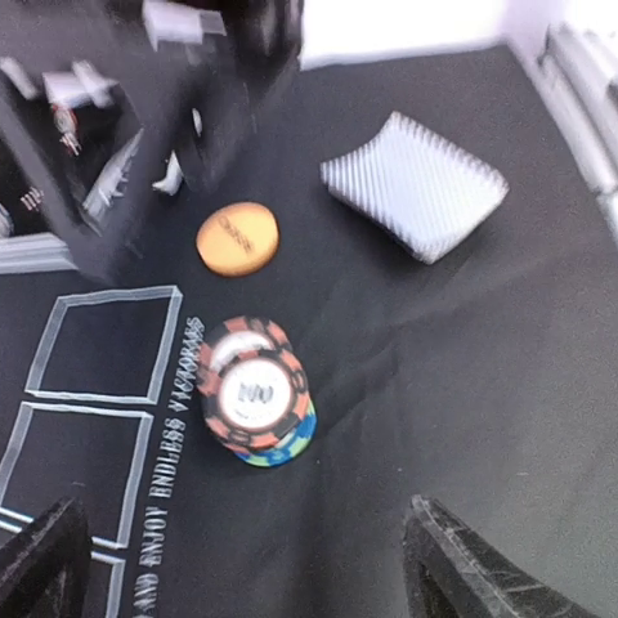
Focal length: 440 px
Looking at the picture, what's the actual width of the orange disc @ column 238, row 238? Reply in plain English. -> A grasp on the orange disc @ column 238, row 238 requires a jaw opening of about 4.8 cm.
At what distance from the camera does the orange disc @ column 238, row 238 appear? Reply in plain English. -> From the viewpoint of this photo, the orange disc @ column 238, row 238 is 25.6 cm away.
